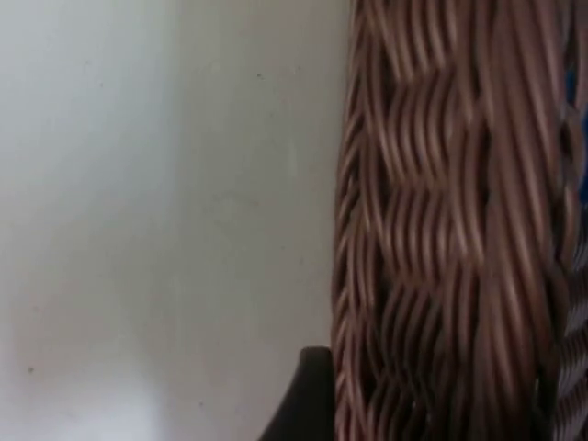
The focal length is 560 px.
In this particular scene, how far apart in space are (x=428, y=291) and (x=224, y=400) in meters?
0.057

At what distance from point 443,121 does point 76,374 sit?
92mm

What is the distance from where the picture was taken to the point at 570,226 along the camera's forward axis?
0.093 meters

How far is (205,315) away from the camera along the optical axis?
134 millimetres

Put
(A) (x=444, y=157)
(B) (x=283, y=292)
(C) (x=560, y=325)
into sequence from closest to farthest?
1. (C) (x=560, y=325)
2. (A) (x=444, y=157)
3. (B) (x=283, y=292)

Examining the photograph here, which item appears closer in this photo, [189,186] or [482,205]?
[482,205]

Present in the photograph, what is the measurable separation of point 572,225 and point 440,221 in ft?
0.102

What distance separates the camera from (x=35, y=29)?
107mm

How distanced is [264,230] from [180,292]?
0.027m

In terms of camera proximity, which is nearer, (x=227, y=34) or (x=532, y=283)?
(x=532, y=283)

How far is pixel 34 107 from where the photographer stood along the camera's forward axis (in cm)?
10.8

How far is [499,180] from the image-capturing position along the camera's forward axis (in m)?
0.101

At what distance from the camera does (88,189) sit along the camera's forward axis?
11.5cm

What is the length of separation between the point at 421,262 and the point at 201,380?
5.9 centimetres

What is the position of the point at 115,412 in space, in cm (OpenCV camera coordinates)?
(-3.9, 3.9, 12.2)

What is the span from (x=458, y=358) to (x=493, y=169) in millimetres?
37

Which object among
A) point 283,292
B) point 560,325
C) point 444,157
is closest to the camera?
point 560,325

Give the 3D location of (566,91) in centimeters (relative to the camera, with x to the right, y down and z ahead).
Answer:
(4.4, -2.3, 9.3)

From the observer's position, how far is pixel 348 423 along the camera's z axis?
14.4cm

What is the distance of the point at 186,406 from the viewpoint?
0.435 ft

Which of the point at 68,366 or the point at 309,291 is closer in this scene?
the point at 68,366

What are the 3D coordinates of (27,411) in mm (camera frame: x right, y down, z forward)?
(-53, 35, 111)

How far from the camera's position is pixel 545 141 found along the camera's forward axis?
95 mm
